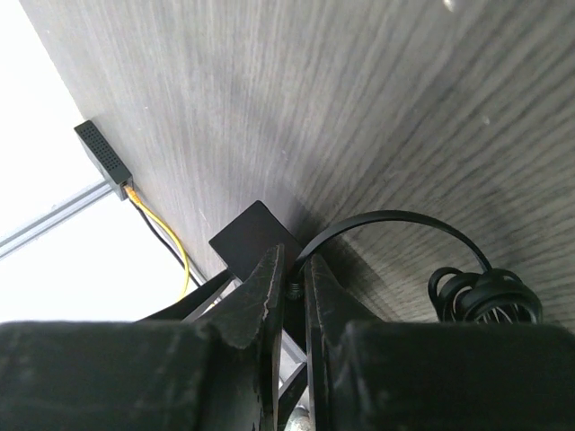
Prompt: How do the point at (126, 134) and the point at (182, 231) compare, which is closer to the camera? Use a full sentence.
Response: Of the point at (126, 134) and the point at (182, 231), the camera is closer to the point at (126, 134).

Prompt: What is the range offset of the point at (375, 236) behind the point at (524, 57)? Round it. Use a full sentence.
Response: Relative to the point at (524, 57), the point at (375, 236) is further back by 7 centimeters.

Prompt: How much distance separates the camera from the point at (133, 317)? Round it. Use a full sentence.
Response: From the viewpoint of this photo, the point at (133, 317) is 76 centimeters away.

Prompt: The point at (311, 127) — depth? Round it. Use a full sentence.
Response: The estimated depth of the point at (311, 127) from the camera is 13 centimeters.

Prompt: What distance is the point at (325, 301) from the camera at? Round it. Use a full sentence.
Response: The point at (325, 301) lies at roughly 9 centimeters from the camera.

